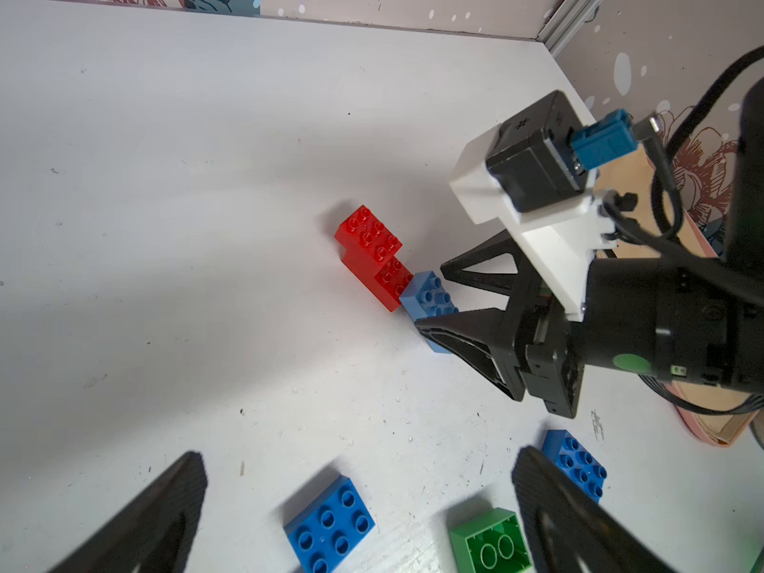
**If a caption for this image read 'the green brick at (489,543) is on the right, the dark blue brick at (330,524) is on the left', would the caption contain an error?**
no

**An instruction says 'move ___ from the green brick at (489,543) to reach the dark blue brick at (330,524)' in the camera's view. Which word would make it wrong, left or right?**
right

